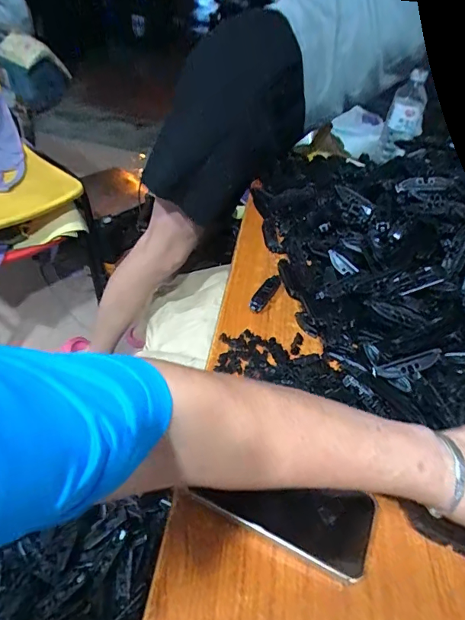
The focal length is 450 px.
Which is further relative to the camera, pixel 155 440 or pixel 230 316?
pixel 230 316

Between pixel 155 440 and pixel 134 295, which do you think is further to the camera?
pixel 134 295

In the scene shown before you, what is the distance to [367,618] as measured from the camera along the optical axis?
0.344m

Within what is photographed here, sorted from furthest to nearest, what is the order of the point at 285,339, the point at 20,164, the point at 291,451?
the point at 20,164 → the point at 285,339 → the point at 291,451

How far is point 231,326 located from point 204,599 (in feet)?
1.020

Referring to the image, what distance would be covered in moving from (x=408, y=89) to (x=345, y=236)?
1.747 feet

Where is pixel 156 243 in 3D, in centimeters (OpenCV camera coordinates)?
(-15.0, -13.2, 88.4)

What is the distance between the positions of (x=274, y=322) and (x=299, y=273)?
0.104 m

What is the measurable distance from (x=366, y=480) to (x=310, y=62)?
2.498 ft

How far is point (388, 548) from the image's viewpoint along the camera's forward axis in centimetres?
38.7

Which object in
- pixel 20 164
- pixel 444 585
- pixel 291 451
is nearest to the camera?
pixel 291 451

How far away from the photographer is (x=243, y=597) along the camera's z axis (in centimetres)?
34.1

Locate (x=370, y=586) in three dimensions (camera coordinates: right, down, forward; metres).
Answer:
(0.112, 0.224, 0.362)

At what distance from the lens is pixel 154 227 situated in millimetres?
866

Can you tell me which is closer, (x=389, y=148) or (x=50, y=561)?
(x=50, y=561)

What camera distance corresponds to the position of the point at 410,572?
37.5 centimetres

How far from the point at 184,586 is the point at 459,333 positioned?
0.382 metres

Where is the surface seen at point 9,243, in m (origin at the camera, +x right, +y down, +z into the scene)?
(-0.546, -0.163, 1.094)

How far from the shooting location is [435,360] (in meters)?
0.498

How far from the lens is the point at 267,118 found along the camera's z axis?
0.887 m

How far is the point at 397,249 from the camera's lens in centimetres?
58.6

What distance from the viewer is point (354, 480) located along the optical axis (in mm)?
316

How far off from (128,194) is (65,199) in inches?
24.47
